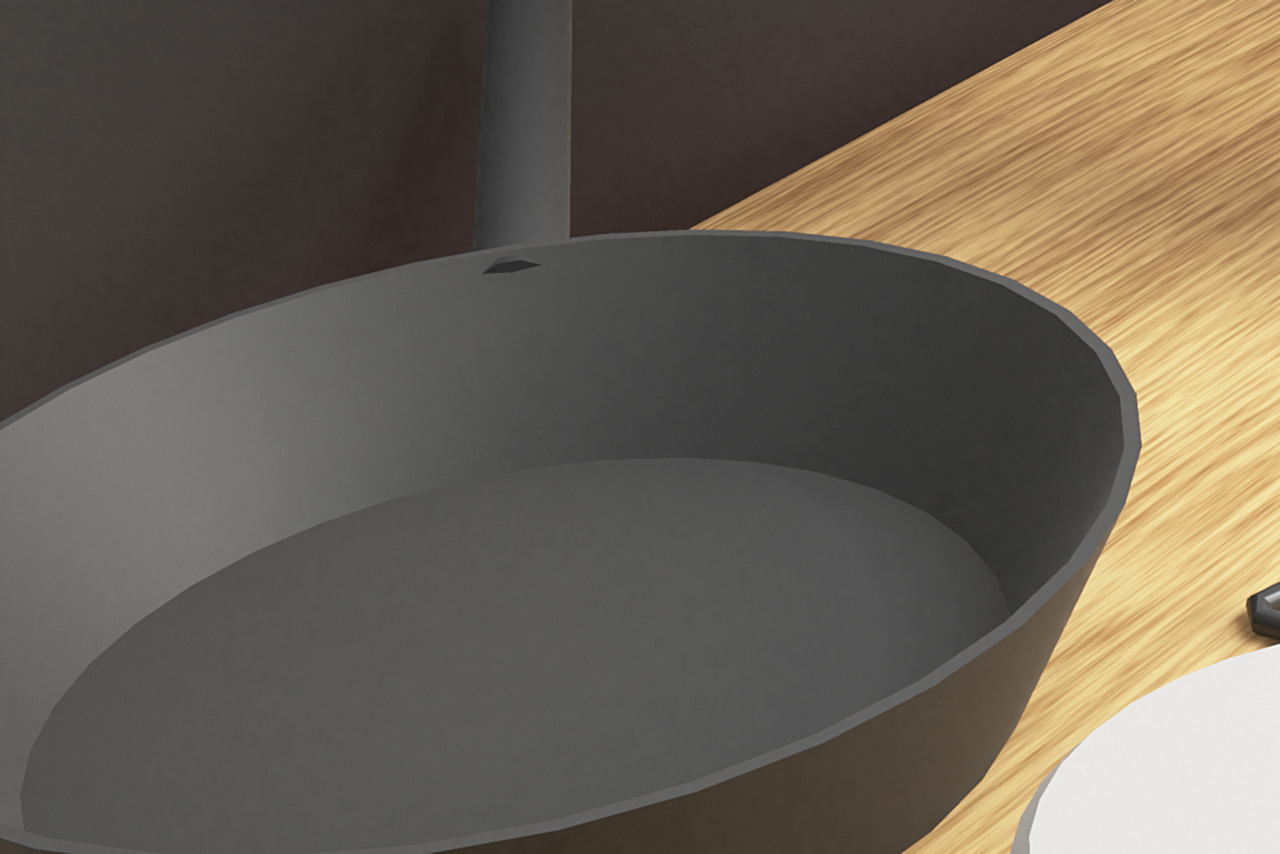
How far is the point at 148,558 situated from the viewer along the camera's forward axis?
61.5 centimetres

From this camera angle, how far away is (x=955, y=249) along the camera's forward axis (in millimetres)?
725

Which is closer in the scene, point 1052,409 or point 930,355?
point 1052,409

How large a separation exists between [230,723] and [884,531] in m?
0.132

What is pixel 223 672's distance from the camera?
0.582 meters

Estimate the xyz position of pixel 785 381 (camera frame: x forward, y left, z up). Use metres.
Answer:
(0.625, -0.030, 0.009)

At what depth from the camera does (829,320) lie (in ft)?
2.033

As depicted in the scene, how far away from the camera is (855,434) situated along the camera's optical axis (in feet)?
2.009

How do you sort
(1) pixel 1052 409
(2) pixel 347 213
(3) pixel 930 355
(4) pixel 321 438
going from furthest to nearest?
(2) pixel 347 213, (4) pixel 321 438, (3) pixel 930 355, (1) pixel 1052 409

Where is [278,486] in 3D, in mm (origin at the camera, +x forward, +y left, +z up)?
(634, 76, -13)

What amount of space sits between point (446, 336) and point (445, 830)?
15.8 cm

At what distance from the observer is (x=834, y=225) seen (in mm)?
753

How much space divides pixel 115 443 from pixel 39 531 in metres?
0.029

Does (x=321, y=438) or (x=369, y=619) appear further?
(x=321, y=438)

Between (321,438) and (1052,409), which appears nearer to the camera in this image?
(1052,409)

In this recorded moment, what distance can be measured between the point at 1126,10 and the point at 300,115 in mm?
247

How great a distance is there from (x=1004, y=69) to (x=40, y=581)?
35.4 cm

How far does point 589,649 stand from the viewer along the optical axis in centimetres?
56.6

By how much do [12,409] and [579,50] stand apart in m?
0.206

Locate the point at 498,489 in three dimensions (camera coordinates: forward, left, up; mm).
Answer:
(636, 30, -13)

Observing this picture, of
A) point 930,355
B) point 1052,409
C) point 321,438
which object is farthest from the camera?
point 321,438

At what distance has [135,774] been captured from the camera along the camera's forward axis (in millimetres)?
552

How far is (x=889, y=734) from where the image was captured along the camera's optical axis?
1.491ft
